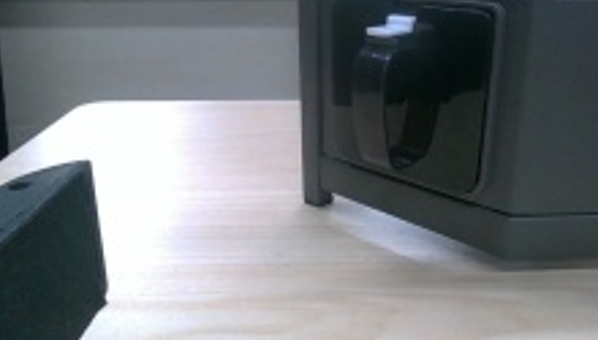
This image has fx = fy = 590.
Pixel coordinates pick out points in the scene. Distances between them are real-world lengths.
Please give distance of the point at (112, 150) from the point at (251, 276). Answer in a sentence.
The segment joining the point at (112, 150) and the point at (251, 276) has a length of 8.7 inches.

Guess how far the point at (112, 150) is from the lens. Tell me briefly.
The scene depth at the point at (112, 150) is 16.8 inches.

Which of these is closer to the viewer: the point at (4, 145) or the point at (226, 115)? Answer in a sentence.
Checking the point at (4, 145) against the point at (226, 115), the one with less depth is the point at (226, 115).

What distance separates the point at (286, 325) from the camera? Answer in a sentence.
From the lens, the point at (286, 325) is about 8.3 inches away.

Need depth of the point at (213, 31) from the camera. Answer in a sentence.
Relative to the camera, the point at (213, 31) sits at a depth of 61.8 inches.

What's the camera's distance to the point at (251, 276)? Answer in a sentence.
From the viewpoint of this photo, the point at (251, 276) is 9.7 inches away.

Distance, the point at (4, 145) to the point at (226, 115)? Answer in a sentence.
The direct distance between the point at (4, 145) and the point at (226, 115) works out to 39.1 inches.

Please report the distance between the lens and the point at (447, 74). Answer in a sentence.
The z-distance from the camera to the point at (447, 74) is 8.8 inches.

